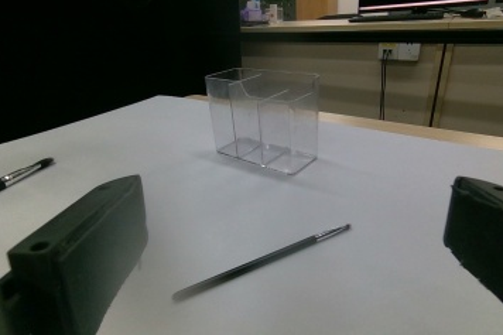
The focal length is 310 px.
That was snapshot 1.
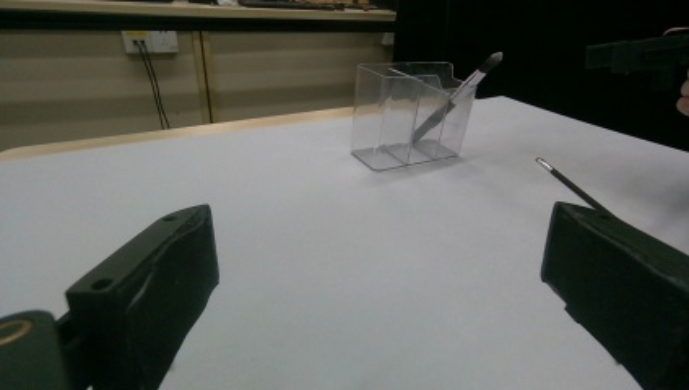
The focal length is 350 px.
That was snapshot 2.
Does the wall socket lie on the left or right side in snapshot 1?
right
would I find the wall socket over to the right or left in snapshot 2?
left
